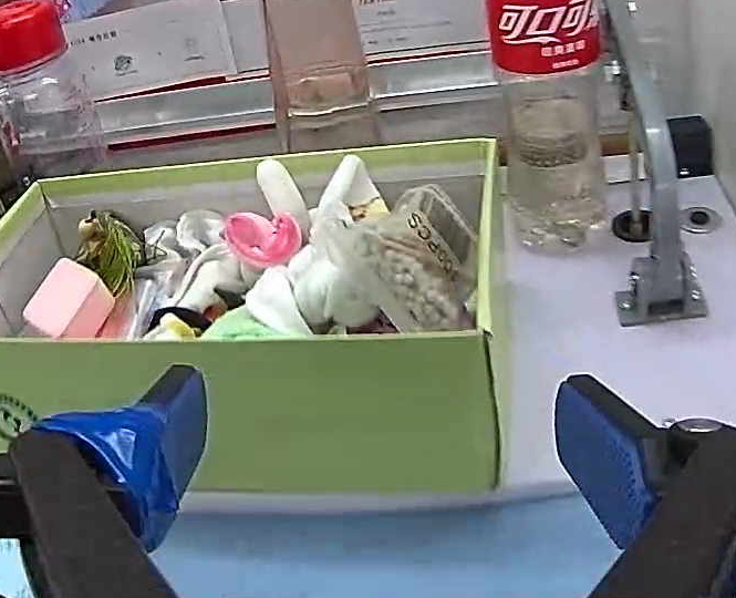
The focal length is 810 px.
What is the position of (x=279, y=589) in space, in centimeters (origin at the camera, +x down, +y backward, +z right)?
(12.8, -34.7, -3.9)

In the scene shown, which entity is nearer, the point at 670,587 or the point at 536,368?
the point at 670,587

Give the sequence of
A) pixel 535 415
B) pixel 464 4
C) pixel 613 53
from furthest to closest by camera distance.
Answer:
pixel 464 4 → pixel 613 53 → pixel 535 415

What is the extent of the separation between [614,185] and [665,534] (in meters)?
0.49

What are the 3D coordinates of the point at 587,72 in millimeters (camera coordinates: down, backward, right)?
(-119, -417, 117)

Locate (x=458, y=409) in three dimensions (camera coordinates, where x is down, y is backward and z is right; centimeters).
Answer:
(4.3, -32.0, 3.5)

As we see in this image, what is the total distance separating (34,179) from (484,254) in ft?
1.01

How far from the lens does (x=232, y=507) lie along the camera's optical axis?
38.3 cm

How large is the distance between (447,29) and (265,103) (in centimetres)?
14.1

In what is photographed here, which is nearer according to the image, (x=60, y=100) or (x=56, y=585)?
(x=56, y=585)

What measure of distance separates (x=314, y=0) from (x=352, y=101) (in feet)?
0.20

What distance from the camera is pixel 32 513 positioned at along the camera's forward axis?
77 millimetres

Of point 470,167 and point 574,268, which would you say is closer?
point 470,167

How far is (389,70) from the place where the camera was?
1.629 ft

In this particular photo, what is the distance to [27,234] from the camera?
0.47m

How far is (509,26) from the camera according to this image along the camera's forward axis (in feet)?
1.33

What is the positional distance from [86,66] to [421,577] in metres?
0.43

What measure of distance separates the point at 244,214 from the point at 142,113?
145mm

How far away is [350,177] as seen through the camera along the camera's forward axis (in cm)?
42.9

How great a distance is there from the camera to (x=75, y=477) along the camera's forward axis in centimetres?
8.4

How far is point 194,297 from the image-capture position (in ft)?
1.43

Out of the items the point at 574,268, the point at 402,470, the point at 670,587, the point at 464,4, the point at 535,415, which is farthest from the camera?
the point at 464,4

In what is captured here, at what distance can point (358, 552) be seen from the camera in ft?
1.17
